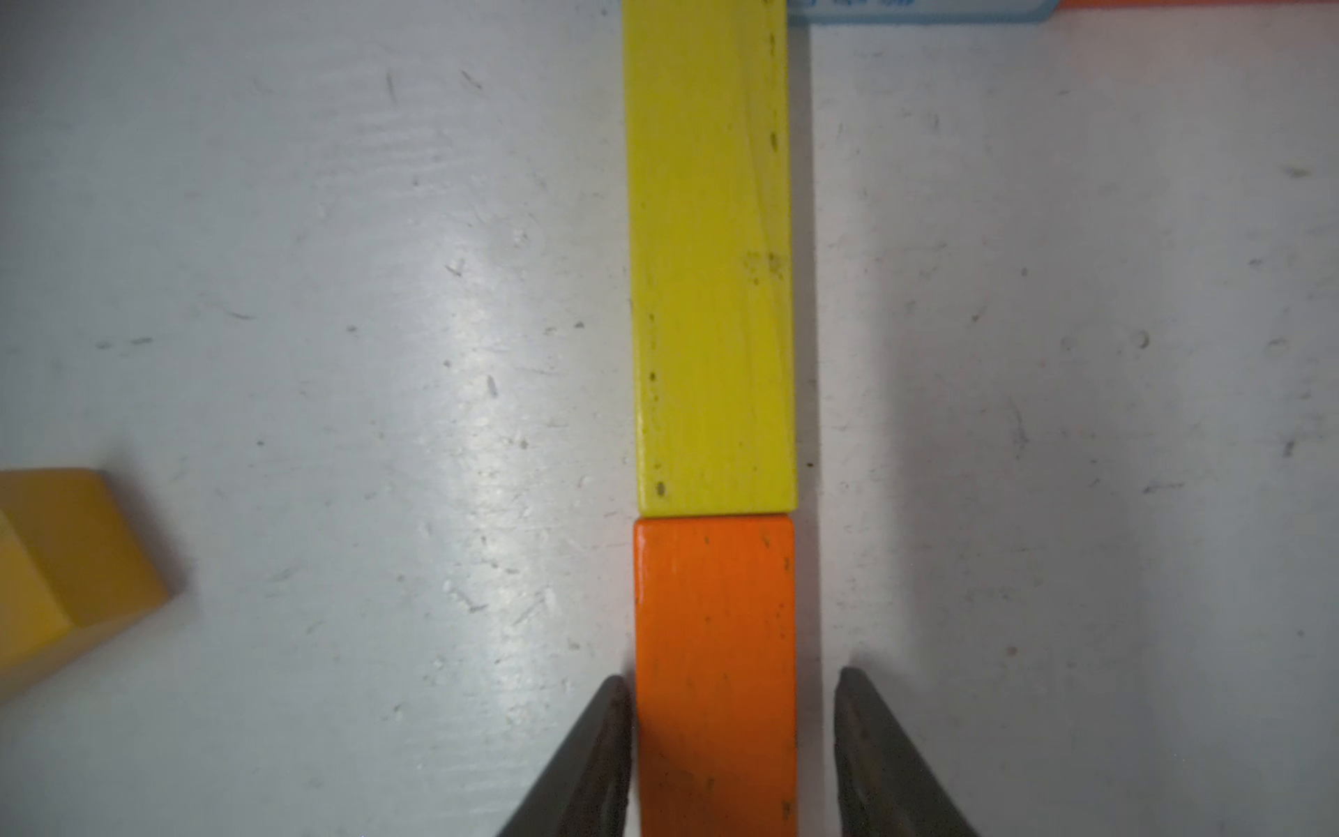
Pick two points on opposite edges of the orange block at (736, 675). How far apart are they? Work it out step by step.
Physical size: about 2.8 cm
Edge pixels: (636, 677), (796, 675)
Apparent size = sqrt((796 - 636)^2 + (677 - 675)^2) = 160 px
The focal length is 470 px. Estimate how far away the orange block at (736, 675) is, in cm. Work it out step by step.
Distance from the camera = focal length * physical size / apparent size = 470 * 2.8 / 160 = 8.2 cm
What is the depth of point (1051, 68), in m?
0.10
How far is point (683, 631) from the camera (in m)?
0.08
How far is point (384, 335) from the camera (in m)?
0.09
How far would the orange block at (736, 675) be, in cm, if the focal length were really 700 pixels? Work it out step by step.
Distance from the camera = focal length * physical size / apparent size = 700 * 2.8 / 160 = 12.2 cm
